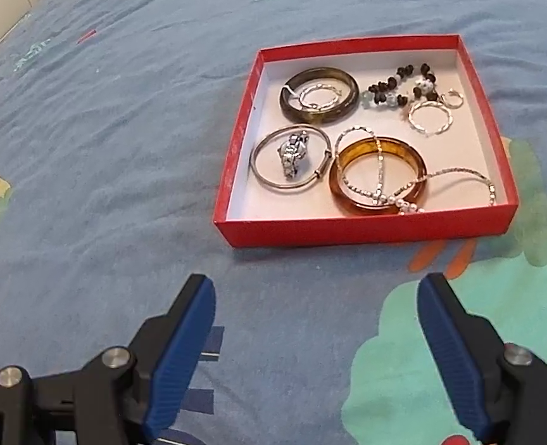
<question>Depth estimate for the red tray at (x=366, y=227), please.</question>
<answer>24.3cm</answer>
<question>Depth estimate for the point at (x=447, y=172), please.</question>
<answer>26.6cm</answer>
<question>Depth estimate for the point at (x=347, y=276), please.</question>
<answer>25.6cm</answer>
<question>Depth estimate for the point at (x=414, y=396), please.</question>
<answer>20.4cm</answer>
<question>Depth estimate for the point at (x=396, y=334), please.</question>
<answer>22.5cm</answer>
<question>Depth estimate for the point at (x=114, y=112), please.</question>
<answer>42.7cm</answer>
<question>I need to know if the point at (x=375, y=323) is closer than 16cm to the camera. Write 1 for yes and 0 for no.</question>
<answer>0</answer>
